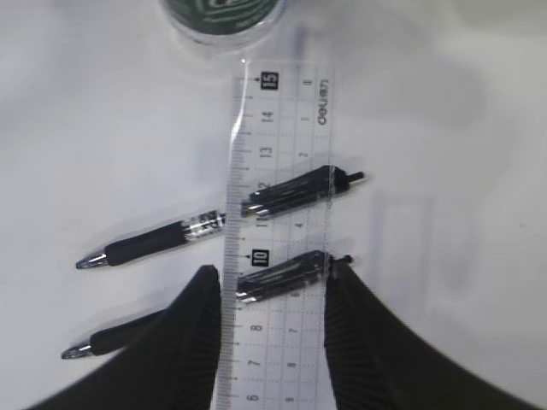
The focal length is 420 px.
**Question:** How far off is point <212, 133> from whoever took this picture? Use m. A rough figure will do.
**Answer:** I'd say 0.22 m.

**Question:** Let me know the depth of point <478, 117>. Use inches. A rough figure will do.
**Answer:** Close to 9 in.

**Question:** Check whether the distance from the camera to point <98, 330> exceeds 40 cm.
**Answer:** nope

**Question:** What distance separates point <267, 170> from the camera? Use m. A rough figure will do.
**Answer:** About 0.22 m from the camera.

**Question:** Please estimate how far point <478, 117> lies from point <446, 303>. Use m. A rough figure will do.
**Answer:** Approximately 0.10 m.

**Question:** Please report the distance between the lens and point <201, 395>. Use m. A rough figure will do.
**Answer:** Roughly 0.09 m from the viewpoint.

